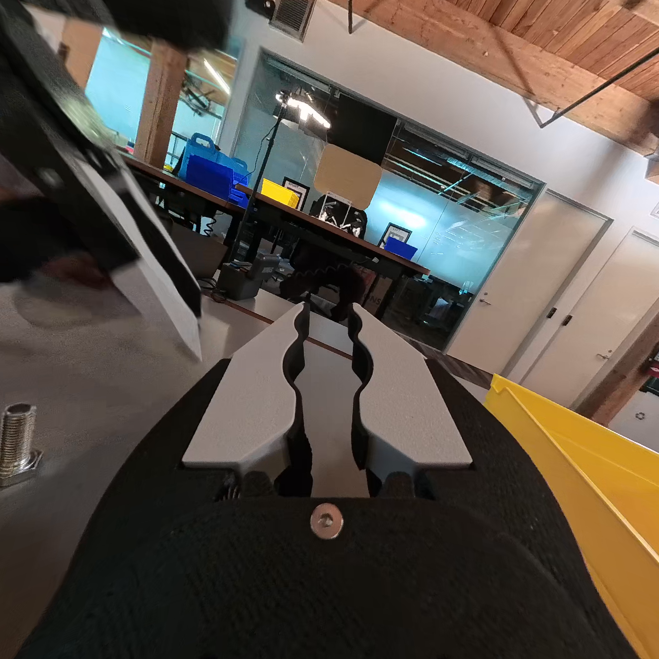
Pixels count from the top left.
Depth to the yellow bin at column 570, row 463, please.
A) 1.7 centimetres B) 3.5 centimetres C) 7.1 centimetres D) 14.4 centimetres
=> D
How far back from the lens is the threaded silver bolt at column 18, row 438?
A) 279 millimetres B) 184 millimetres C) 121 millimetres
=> C
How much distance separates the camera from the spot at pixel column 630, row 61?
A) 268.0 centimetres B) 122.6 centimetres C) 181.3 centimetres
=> A
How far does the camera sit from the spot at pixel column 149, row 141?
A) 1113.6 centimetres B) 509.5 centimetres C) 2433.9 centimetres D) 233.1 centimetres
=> D
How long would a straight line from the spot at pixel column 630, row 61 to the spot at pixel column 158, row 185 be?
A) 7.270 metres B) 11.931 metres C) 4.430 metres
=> C
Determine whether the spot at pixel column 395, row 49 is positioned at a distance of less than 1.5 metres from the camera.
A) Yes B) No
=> B
